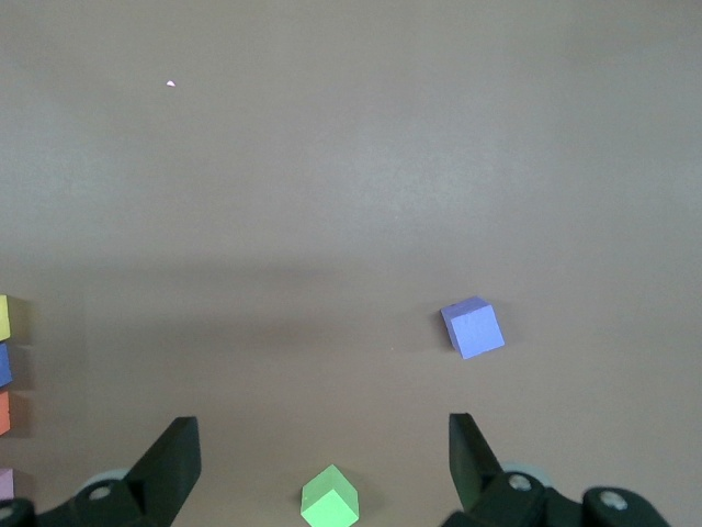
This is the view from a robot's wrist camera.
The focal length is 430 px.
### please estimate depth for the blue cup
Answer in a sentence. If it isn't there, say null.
null

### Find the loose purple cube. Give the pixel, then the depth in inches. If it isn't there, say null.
(473, 327), 22.1 inches

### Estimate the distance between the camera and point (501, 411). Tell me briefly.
25.1 inches, roughly.

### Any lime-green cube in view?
Yes

